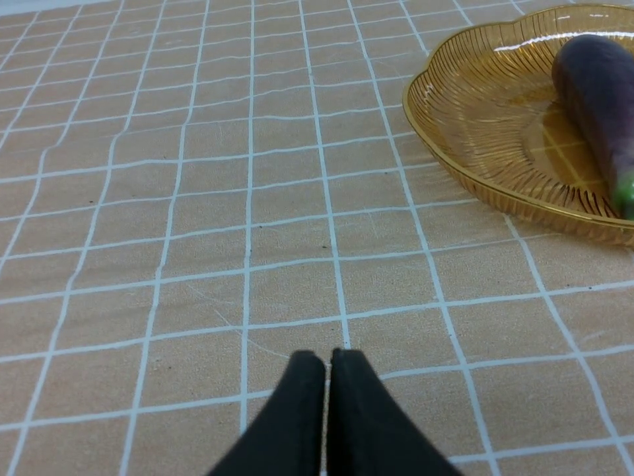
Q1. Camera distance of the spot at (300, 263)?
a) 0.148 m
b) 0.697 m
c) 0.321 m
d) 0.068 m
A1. c)

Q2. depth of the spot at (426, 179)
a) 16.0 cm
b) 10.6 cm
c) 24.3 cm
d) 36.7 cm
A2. d)

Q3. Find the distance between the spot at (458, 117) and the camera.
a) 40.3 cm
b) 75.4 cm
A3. a)

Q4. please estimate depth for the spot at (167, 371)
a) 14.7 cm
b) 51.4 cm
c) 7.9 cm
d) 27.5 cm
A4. d)

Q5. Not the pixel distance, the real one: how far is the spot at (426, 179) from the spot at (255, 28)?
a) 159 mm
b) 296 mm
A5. b)

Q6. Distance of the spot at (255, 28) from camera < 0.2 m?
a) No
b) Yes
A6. a)

